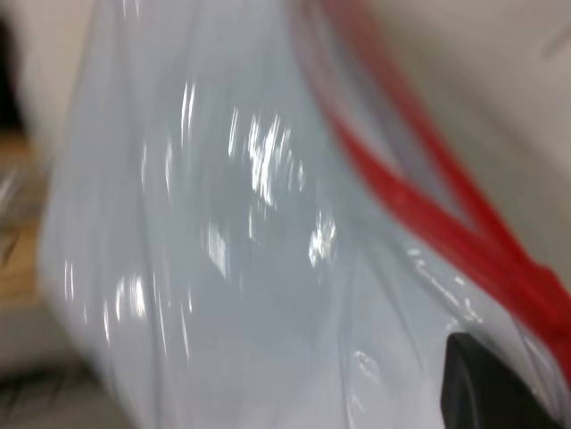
Guess how far point x=451, y=353 is from the lens. Answer in a sentence. -> The depth of point x=451, y=353 is 5 inches.
Depth check: which is nearer the camera, point x=455, y=345 or point x=528, y=161? Answer in a sentence. -> Of point x=455, y=345 and point x=528, y=161, the camera is closer to point x=455, y=345.
What's the distance to point x=495, y=163 from the camera position? Answer in a sentence. -> The camera's distance to point x=495, y=163 comes out to 7 inches.
